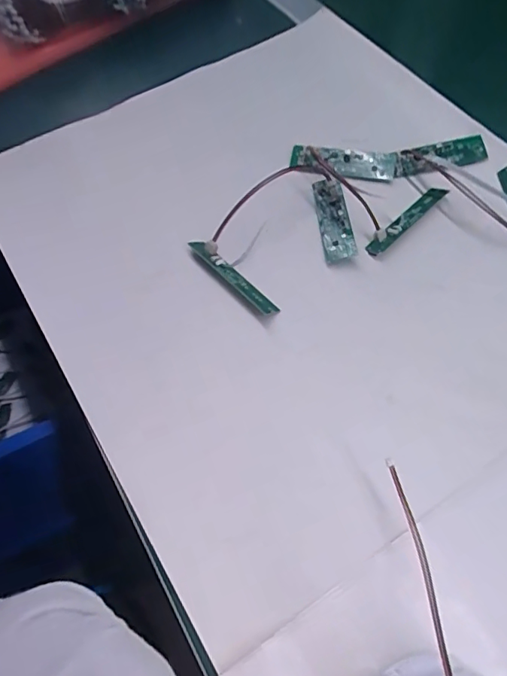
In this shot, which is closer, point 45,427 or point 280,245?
point 280,245

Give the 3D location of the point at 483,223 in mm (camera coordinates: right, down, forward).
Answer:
(172, -86, 364)

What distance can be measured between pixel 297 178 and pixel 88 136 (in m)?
0.19

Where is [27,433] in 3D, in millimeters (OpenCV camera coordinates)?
(-225, 95, 485)

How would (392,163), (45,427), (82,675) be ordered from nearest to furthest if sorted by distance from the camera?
(82,675)
(392,163)
(45,427)

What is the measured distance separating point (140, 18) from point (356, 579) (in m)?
0.58

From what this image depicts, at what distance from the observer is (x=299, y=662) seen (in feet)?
0.77

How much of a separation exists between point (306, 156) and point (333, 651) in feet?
1.12

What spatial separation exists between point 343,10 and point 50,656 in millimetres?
1114

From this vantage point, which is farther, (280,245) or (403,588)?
(280,245)

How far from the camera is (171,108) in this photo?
1.455 ft

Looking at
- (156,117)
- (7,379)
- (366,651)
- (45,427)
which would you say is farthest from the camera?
(7,379)

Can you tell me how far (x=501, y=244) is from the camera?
0.36 metres

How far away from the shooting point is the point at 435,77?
1.26 meters

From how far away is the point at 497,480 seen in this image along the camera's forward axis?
27.8 centimetres

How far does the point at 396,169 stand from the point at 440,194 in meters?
0.04

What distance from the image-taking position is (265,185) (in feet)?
1.13

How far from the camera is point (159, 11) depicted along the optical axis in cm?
53.9

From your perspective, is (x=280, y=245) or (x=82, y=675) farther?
(x=280, y=245)

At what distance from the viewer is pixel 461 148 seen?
0.40 meters

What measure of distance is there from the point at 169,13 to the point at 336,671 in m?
0.61

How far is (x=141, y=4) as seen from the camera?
1.737 feet

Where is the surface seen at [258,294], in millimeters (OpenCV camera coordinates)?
(3, -30, 337)
